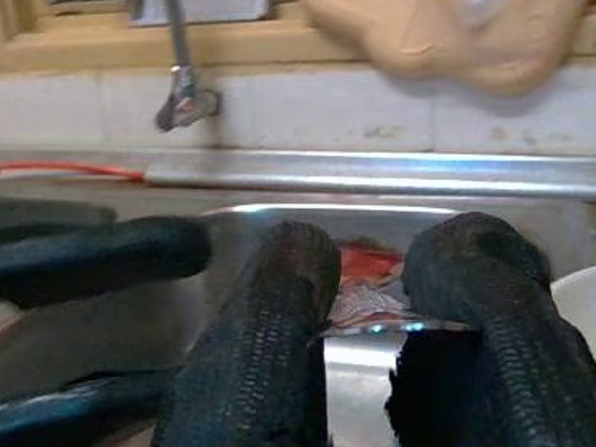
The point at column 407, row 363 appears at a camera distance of 85 mm.
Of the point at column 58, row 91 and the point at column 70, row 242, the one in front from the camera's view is the point at column 70, row 242.
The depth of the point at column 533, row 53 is 536 mm.
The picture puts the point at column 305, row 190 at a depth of 628 mm.
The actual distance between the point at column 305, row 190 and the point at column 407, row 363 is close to 545 mm.
